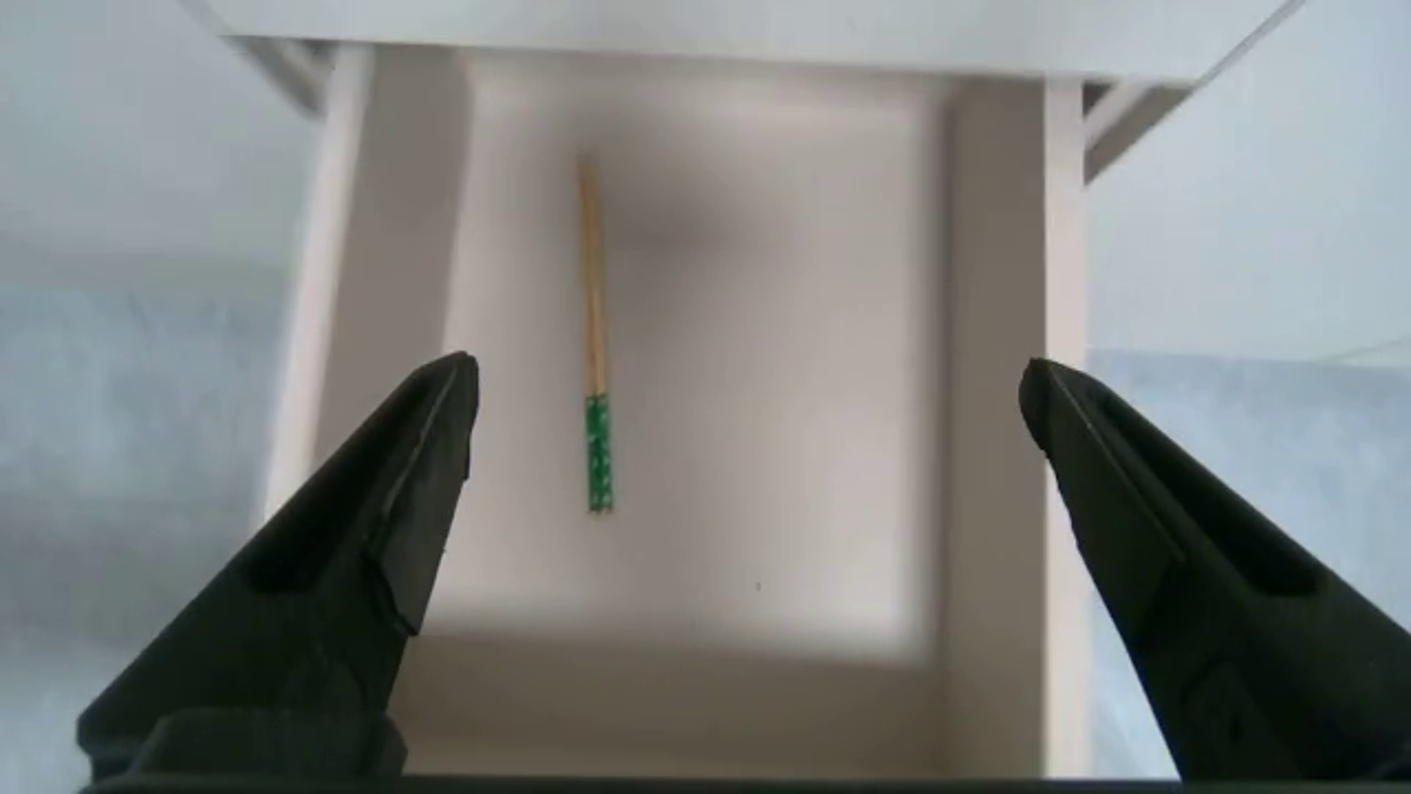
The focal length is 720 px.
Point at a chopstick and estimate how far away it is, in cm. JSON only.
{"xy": [591, 362], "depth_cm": 45.9}
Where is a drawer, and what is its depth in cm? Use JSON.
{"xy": [331, 331], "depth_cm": 32.9}
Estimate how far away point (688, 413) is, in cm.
45.5
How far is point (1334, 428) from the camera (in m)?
0.775
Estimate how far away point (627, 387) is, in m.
0.459
